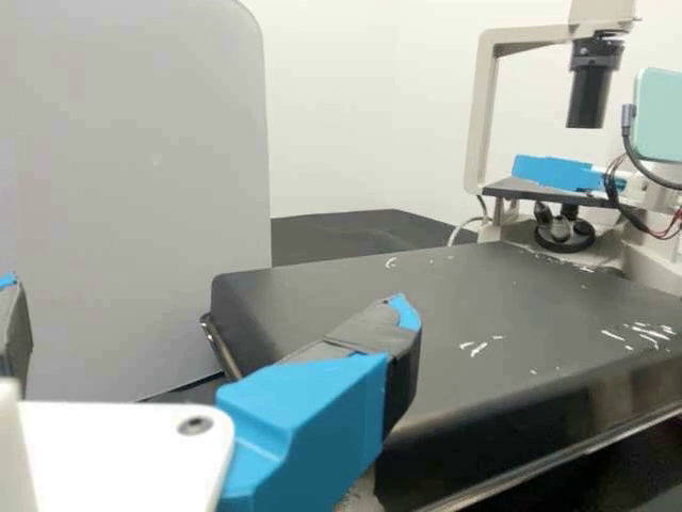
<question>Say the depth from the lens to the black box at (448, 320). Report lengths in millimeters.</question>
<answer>The black box at (448, 320) sits about 361 mm away.</answer>
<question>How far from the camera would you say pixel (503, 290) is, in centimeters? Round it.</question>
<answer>Estimated at 42 cm.</answer>
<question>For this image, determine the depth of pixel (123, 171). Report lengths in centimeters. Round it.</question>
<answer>It's roughly 42 cm from the lens.</answer>
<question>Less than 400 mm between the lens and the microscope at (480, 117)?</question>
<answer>no</answer>
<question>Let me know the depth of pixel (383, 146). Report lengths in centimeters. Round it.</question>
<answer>Close to 147 cm.</answer>
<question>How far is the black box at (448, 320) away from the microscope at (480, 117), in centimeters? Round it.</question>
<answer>45 cm or so.</answer>
